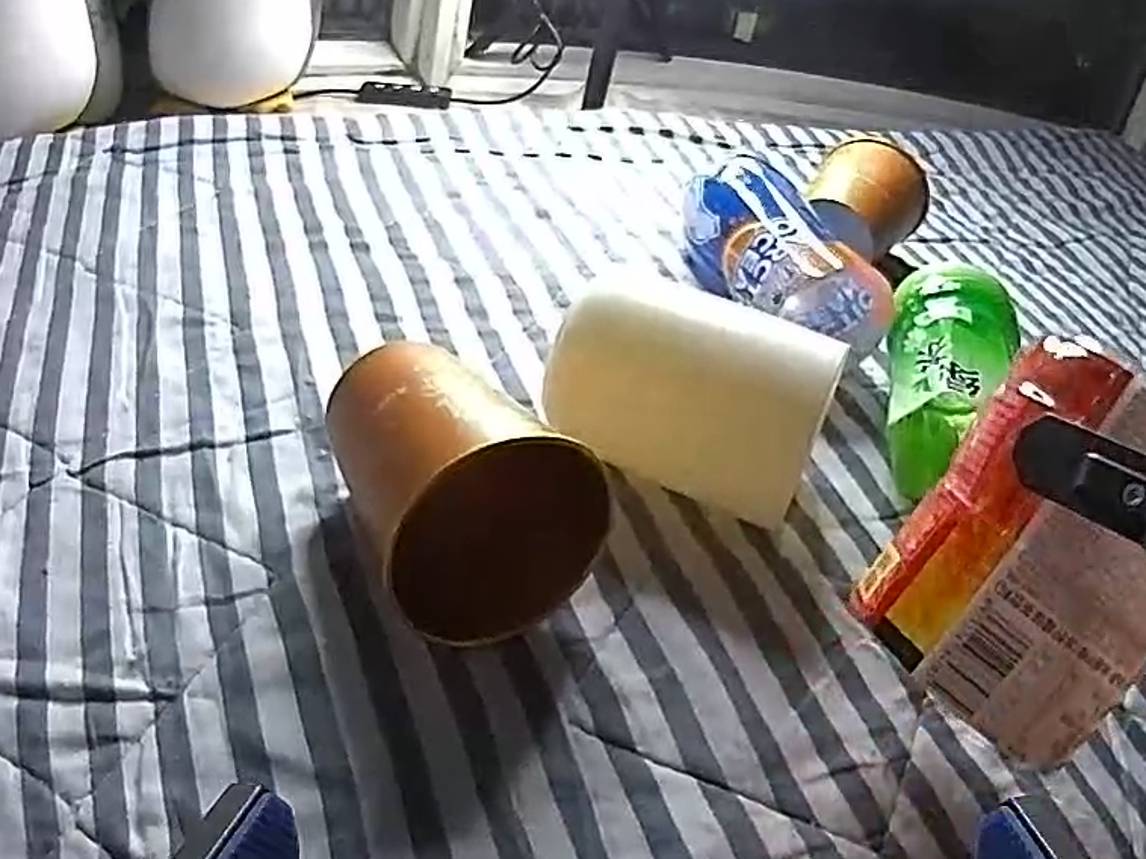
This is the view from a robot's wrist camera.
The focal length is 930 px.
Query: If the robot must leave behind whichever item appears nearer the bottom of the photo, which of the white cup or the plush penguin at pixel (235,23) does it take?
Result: the plush penguin
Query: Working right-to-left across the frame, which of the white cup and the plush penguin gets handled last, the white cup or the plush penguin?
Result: the plush penguin
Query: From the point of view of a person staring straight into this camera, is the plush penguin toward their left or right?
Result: right
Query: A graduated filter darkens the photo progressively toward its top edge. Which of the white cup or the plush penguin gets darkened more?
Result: the plush penguin
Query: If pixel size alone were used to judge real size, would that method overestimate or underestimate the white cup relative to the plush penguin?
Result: overestimate
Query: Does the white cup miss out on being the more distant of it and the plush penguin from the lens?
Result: yes
